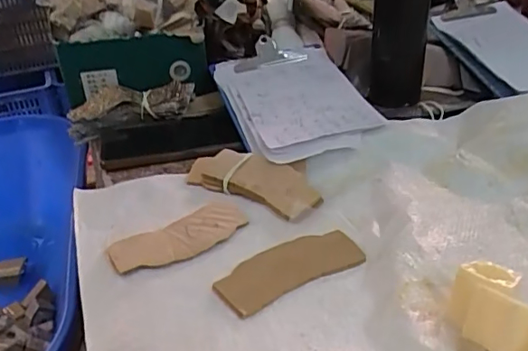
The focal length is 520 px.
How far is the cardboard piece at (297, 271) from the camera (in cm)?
39.0
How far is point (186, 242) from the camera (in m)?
0.411
